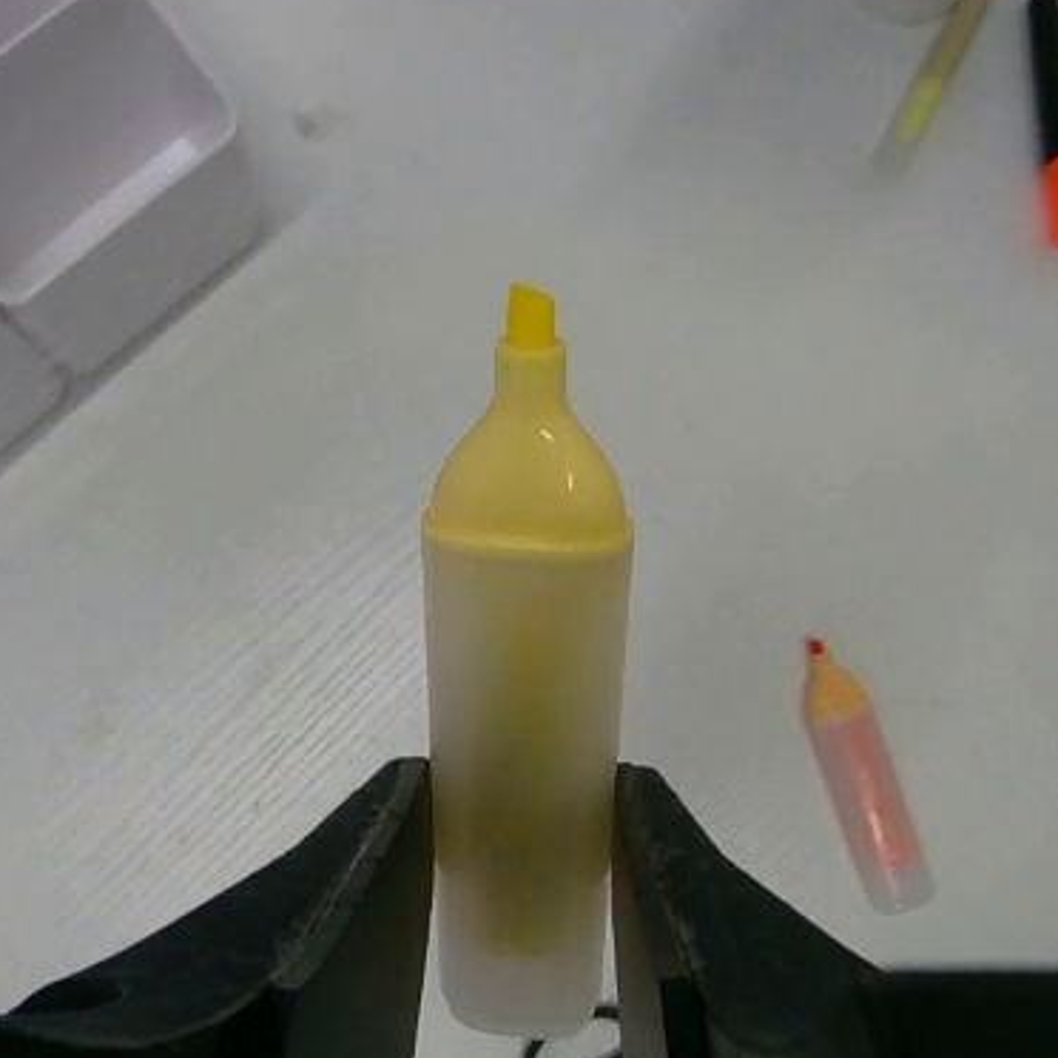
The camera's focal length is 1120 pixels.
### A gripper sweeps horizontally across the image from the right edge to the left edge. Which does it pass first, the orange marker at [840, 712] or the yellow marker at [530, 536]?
The orange marker

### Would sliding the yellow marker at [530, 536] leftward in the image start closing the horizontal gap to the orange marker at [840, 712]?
No

